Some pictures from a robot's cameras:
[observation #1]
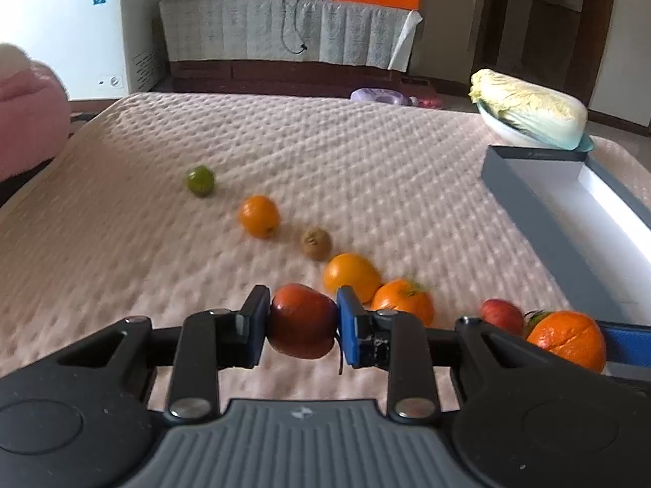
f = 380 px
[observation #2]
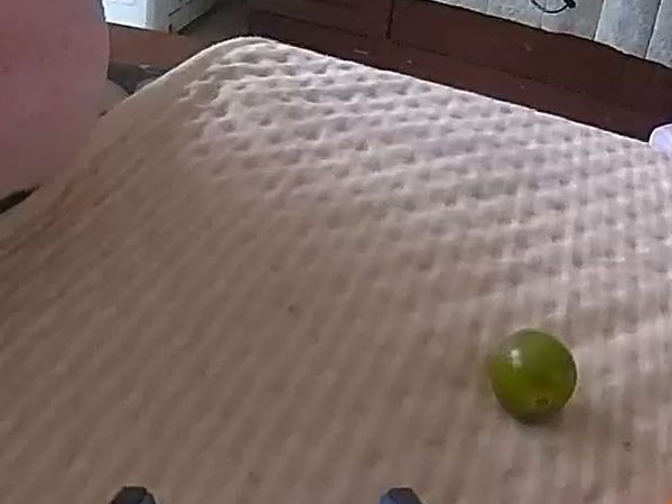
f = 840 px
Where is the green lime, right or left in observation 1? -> left
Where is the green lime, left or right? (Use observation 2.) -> right
